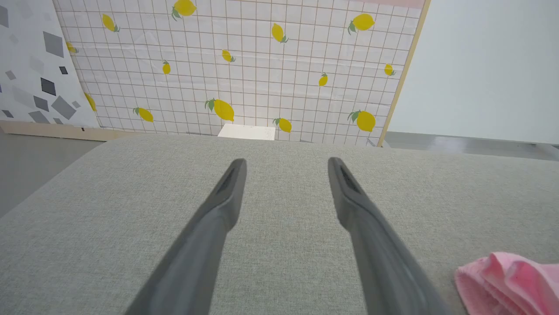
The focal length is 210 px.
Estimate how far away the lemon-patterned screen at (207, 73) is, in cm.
79.7
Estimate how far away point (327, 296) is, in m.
0.169
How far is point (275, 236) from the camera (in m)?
0.213
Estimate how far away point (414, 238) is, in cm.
21.9
